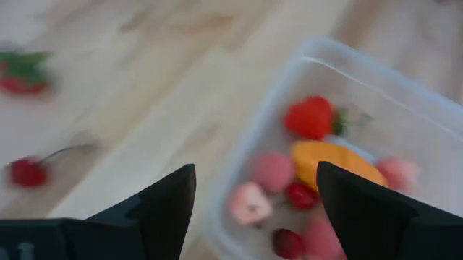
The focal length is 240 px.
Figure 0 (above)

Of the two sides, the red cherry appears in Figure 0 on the right.
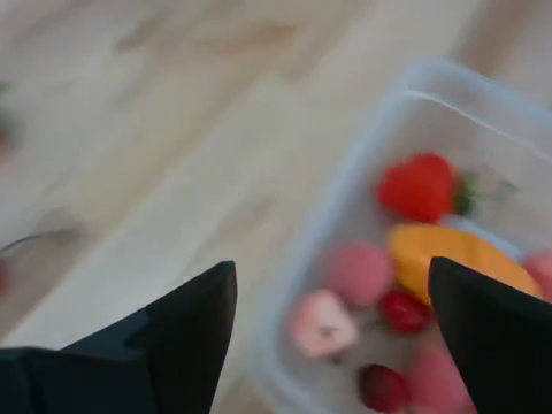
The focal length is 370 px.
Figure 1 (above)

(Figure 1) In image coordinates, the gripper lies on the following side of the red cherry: left.
